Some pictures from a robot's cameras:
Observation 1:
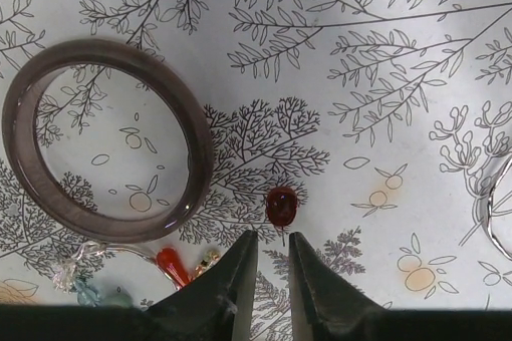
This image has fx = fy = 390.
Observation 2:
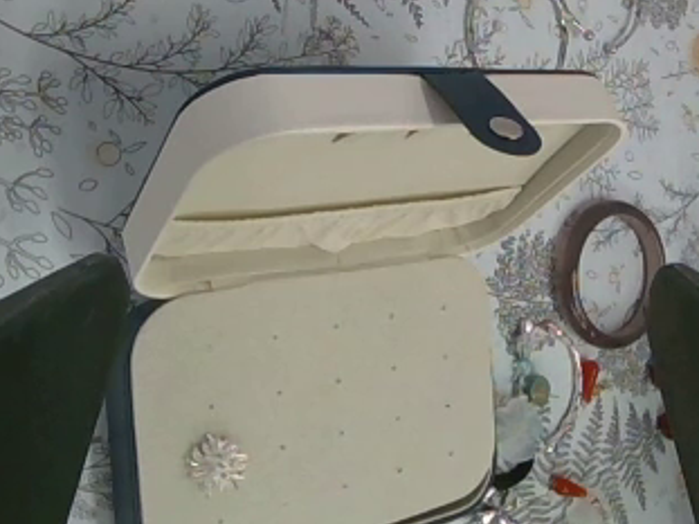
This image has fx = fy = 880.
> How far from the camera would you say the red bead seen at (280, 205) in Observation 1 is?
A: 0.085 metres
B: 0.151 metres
B
